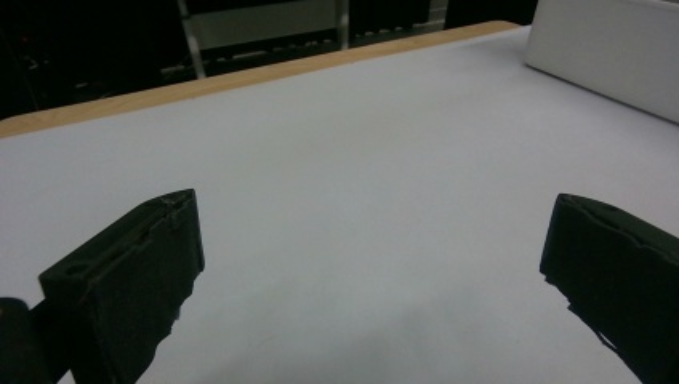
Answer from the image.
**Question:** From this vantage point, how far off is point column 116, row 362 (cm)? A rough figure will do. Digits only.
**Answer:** 6

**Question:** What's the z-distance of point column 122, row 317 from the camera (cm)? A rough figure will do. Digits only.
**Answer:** 6

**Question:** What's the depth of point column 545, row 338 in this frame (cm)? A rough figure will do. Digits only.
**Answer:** 17

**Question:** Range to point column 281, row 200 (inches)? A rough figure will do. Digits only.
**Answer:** 10

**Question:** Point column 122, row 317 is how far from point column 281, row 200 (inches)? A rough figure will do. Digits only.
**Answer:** 7

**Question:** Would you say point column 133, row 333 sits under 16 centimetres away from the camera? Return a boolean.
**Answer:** true

